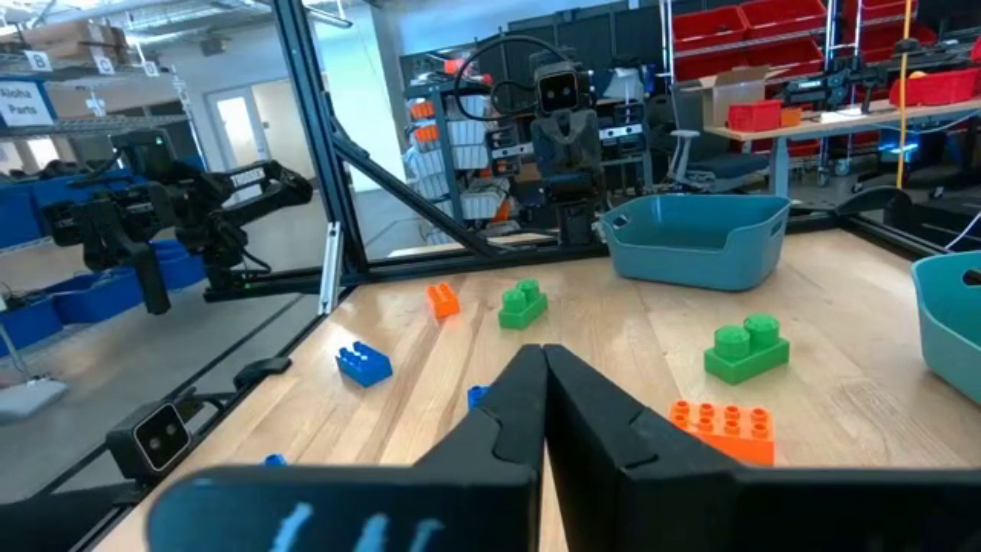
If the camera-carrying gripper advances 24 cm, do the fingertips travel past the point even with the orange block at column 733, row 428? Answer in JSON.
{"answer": true}
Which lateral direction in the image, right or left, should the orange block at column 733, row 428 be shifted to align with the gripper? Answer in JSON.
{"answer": "left"}
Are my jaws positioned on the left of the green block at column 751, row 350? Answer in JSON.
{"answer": true}
